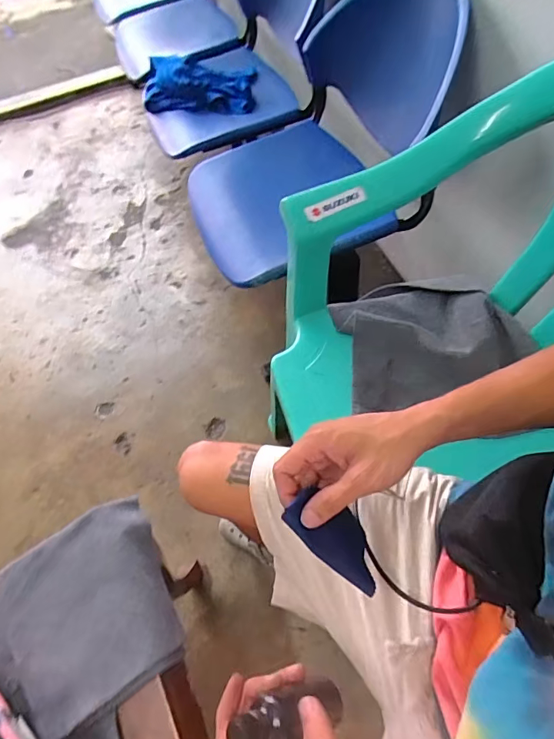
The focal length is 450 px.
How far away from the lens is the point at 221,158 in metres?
1.084

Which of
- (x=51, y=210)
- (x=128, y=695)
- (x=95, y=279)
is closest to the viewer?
(x=128, y=695)

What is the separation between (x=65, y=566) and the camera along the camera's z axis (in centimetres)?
52.2

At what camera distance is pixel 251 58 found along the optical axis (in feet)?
4.170

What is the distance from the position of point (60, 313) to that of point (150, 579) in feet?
3.693

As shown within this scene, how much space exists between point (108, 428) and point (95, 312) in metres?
0.420

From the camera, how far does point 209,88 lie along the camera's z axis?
124.5cm

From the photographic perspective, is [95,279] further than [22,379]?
Yes

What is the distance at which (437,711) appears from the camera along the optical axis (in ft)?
1.372

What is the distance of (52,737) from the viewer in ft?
1.458

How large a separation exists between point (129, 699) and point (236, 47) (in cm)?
152.9

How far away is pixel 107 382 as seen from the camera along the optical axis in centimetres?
128.2

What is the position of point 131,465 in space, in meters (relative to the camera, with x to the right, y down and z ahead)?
(-0.374, 0.247, 1.150)

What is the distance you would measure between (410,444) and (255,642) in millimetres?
779

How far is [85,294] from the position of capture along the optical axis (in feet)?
4.839

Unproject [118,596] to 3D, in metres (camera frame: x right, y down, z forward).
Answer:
(-0.183, 0.261, 0.513)

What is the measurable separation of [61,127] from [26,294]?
1.032m

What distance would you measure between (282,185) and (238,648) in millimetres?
978

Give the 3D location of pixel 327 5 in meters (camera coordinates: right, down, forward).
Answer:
(0.099, -0.715, 0.877)

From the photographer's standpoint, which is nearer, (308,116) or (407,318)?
(407,318)

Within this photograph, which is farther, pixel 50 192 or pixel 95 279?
pixel 50 192

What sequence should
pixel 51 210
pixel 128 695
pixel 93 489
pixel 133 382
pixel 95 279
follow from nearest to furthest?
pixel 128 695 < pixel 93 489 < pixel 133 382 < pixel 95 279 < pixel 51 210

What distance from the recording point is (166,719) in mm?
469
